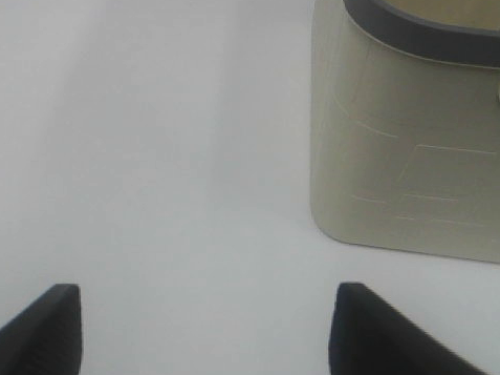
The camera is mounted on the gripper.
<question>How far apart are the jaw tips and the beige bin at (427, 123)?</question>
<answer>The gap is 24.3 centimetres.</answer>
